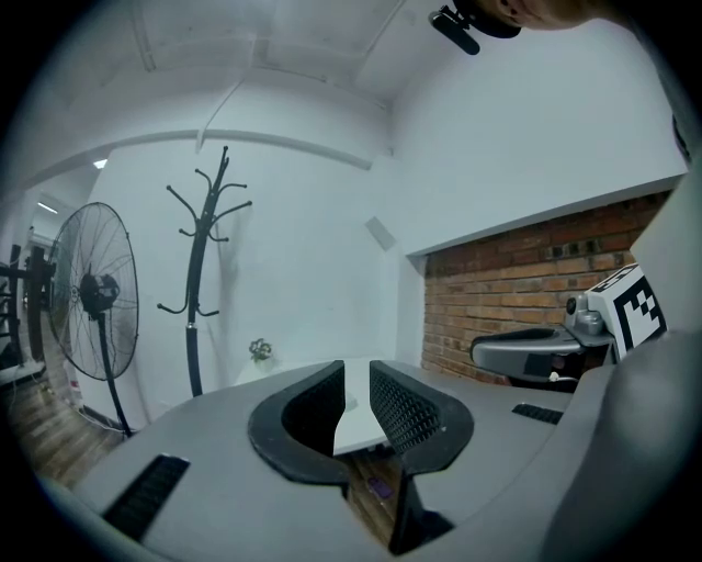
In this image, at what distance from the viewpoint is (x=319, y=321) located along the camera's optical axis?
2.988 ft

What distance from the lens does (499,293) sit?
0.582m

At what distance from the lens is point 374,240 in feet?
3.614

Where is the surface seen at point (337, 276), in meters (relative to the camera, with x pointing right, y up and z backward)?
(-0.105, 0.021, -0.977)

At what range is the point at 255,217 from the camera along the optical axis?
81.7 cm

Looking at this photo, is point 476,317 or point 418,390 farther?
point 476,317

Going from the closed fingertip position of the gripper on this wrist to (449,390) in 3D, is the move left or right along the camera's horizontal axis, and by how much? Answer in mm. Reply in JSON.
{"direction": "right", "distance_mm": 37}

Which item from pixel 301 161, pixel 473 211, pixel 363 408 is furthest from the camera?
pixel 301 161

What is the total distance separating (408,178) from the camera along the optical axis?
0.994 meters

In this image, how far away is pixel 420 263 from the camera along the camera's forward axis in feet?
3.363

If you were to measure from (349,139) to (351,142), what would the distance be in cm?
2.6

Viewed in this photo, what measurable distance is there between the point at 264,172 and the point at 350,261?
0.783 meters

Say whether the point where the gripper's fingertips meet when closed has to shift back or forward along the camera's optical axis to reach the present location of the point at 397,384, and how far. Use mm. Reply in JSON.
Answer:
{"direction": "back", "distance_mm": 33}

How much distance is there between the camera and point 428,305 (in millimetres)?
964

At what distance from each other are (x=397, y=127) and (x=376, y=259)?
1199mm

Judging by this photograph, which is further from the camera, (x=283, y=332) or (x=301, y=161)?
(x=301, y=161)

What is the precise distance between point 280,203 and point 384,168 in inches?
28.78

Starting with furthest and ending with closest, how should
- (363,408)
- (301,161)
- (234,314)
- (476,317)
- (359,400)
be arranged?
(301,161), (234,314), (476,317), (359,400), (363,408)

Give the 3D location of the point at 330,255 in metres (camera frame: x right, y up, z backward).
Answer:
(-0.145, 0.146, -0.974)

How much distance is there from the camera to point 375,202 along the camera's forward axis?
1.019 meters

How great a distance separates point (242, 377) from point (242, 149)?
4.305 feet

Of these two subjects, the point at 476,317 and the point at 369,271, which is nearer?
the point at 476,317

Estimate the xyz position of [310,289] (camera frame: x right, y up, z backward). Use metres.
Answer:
(-0.247, -0.054, -0.910)

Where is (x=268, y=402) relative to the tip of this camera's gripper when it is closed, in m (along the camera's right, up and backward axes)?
(-0.045, 0.001, 0.054)

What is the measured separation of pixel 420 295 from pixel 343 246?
1.883 feet

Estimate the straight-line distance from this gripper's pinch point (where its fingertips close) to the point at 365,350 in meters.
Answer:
0.974

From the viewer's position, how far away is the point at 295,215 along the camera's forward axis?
0.909 m
